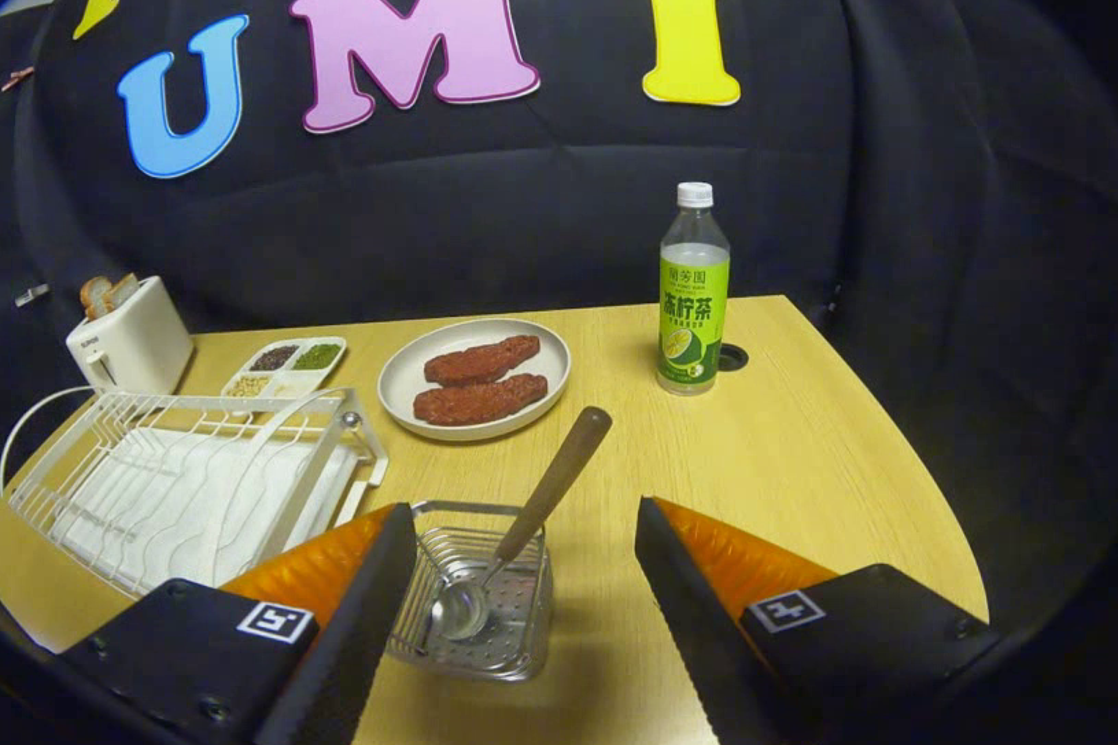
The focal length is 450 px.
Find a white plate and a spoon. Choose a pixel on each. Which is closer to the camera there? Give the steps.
White plate: pixel (406, 376), depth ≈ 48.0 cm
Spoon: pixel (516, 533), depth ≈ 18.8 cm
Depths: 18.8 < 48.0
Answer: spoon
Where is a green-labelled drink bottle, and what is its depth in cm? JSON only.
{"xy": [693, 292], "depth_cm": 35.7}
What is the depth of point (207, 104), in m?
0.499
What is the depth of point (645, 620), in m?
0.208
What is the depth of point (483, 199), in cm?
61.6
